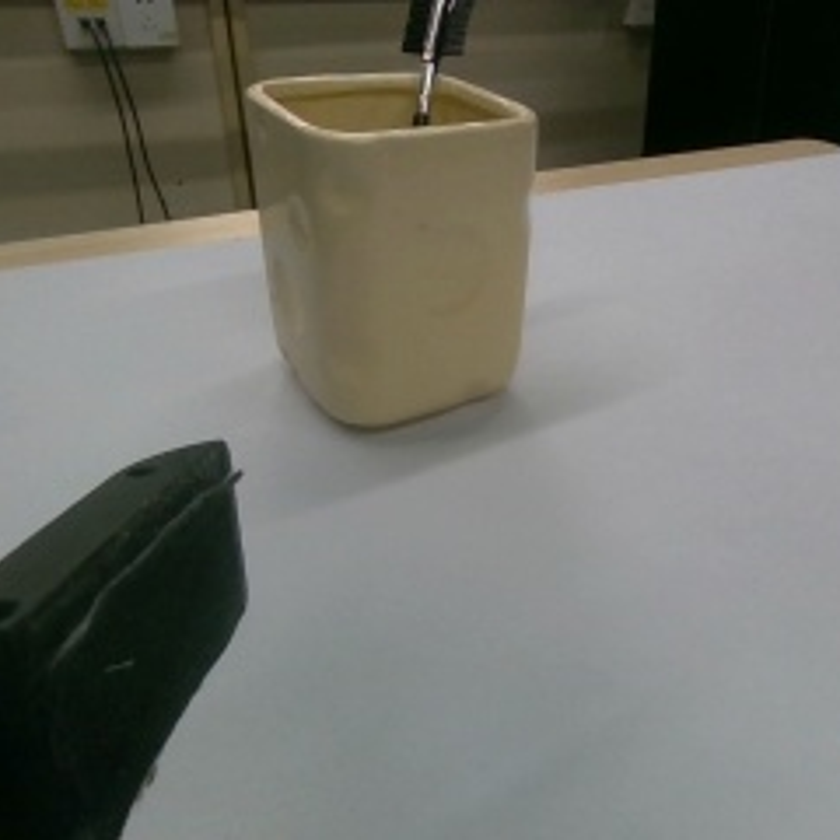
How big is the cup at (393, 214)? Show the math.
True size: about 13.5 cm
Edges: (393, 75), (393, 425)
Apparent size = 425 - 75 = 350 px
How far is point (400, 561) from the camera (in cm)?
23.4
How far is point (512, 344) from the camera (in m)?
0.295
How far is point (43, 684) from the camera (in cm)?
5.8
